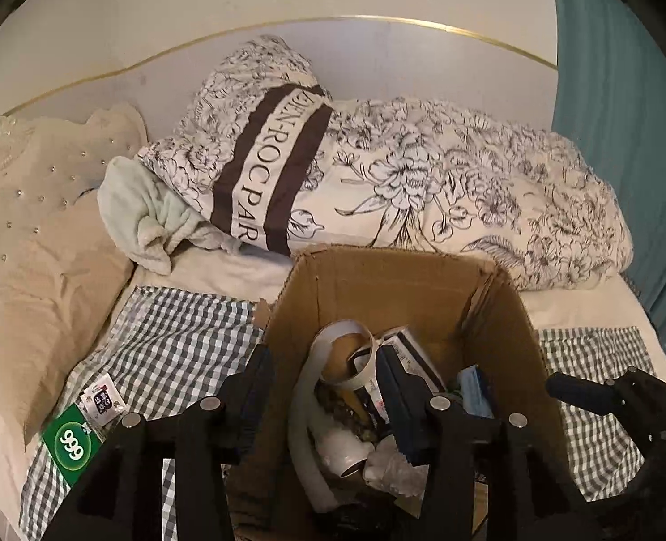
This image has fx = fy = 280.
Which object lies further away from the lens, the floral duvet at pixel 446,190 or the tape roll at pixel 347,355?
My answer is the floral duvet.

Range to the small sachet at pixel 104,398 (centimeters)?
25.1 centimeters, roughly.

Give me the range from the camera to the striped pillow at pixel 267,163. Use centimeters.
About 37.1 centimeters.

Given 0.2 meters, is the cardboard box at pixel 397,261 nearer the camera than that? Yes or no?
no

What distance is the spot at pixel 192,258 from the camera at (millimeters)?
It's about 519 millimeters away.

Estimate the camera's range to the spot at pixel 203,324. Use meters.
About 0.378 meters.

